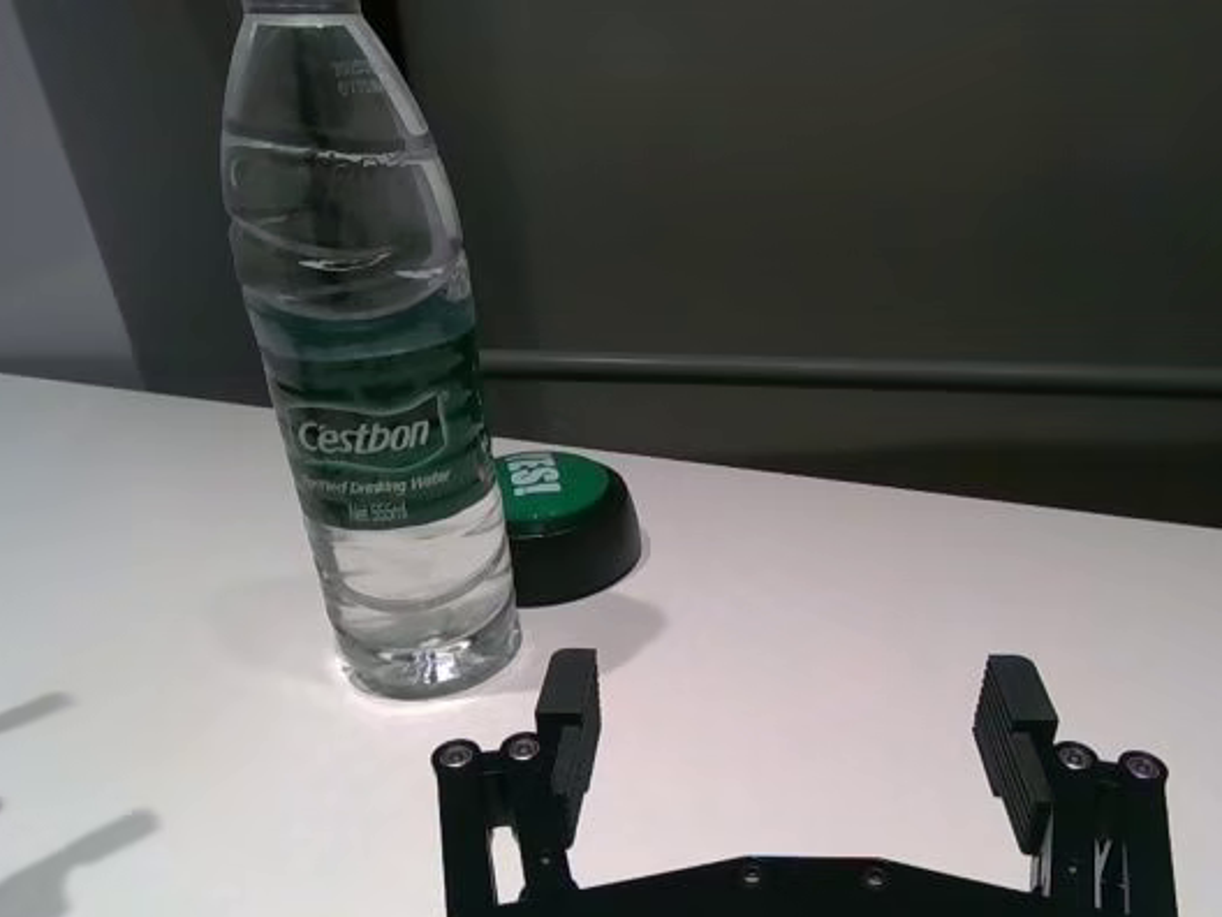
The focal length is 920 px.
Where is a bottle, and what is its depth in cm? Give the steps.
Position in the image: (346, 237)
Endpoints: (263, 363), (472, 321)
Span in pixels = sqrt((472 - 263)^2 + (363 - 321)^2) = 213 px
Physical span: about 5.8 cm
Depth = focal length * physical span / span in pixels = 920 * 5.8 / 213 = 25.1 cm
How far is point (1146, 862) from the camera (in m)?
0.128
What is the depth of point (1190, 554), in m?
0.398
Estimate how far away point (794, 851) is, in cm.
25.3
